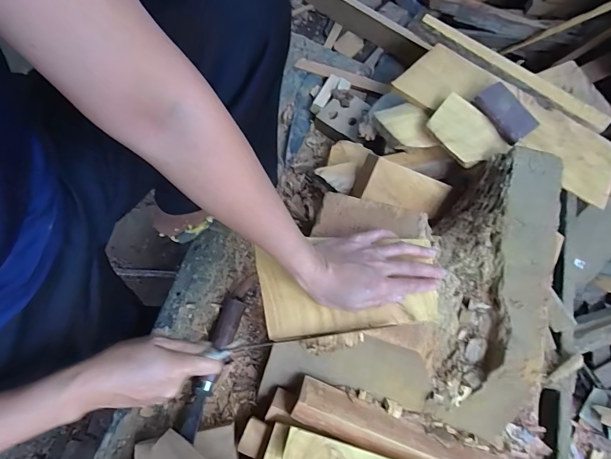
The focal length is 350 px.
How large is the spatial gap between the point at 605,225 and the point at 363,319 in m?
1.00

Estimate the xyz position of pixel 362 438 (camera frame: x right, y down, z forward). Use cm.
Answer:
(7.3, 26.7, 44.9)

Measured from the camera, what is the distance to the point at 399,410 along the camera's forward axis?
47.3cm

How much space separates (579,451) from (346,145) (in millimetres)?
1146

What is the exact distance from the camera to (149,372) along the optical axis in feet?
1.18

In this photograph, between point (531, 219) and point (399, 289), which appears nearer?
point (399, 289)

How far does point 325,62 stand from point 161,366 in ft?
2.23

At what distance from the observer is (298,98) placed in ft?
2.35

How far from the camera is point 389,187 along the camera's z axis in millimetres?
577

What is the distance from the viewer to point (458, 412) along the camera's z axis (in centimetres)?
45.8

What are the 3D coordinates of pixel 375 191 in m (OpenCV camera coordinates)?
(0.114, -0.061, 0.569)

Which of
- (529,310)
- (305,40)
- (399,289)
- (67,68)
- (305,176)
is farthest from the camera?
(305,40)

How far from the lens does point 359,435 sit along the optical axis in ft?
1.47

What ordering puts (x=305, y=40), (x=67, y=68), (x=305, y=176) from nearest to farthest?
1. (x=67, y=68)
2. (x=305, y=176)
3. (x=305, y=40)

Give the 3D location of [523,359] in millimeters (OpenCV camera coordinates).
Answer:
(264, 158, 425)

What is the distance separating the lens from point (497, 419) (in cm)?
45.1

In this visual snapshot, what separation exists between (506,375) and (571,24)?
1.42 m

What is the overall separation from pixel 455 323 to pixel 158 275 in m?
1.04

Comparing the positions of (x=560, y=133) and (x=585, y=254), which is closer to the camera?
(x=560, y=133)

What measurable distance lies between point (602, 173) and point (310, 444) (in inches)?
25.31

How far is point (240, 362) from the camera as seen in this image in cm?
55.5

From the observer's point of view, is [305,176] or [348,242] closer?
[348,242]

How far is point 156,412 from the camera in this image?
52.9cm
